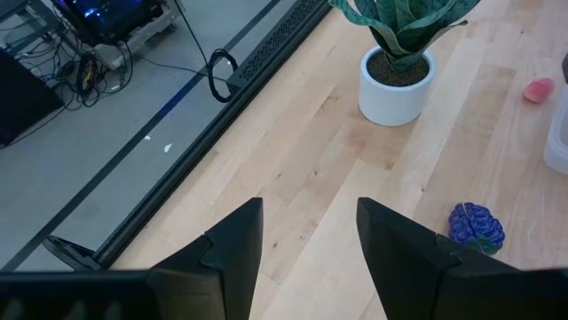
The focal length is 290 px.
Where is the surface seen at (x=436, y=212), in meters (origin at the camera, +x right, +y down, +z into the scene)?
(0.181, 0.059, 0.345)

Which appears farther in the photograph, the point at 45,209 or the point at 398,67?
the point at 45,209

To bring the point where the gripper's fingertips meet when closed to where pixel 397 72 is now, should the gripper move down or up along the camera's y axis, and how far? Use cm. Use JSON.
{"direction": "up", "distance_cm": 13.8}

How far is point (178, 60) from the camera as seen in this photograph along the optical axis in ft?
6.975

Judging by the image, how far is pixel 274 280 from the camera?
0.337 m

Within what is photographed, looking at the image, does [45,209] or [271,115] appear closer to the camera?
[271,115]

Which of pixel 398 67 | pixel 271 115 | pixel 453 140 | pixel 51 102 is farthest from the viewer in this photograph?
pixel 51 102

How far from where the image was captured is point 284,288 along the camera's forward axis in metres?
0.331

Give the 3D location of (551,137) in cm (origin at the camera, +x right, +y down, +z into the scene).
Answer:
(29.5, -2.9, 31.6)

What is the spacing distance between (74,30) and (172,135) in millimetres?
1284

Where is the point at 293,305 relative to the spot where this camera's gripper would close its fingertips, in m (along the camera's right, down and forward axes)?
(-0.002, 0.140, 0.210)

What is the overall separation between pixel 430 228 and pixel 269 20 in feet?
7.066

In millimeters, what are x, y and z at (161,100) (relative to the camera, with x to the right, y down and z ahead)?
(-845, -418, 1928)

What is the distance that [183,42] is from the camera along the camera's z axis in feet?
7.320

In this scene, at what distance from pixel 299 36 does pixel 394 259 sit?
0.528m

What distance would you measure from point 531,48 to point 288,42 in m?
0.391

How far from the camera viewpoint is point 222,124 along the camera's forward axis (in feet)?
1.498

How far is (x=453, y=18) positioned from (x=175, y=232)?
1.338ft

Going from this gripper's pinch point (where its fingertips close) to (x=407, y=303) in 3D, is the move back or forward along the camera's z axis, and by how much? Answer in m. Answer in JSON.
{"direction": "back", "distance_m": 0.038}

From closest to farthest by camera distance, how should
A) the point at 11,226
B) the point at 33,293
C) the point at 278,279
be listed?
the point at 33,293
the point at 278,279
the point at 11,226

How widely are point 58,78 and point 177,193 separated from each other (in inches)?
97.68

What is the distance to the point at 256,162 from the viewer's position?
1.400ft

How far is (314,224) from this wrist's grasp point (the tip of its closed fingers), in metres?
0.262

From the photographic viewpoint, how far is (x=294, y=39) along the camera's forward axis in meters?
0.529

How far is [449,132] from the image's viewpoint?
1.300ft

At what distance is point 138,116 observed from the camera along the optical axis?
6.188 ft

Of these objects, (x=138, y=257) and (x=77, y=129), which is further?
(x=77, y=129)
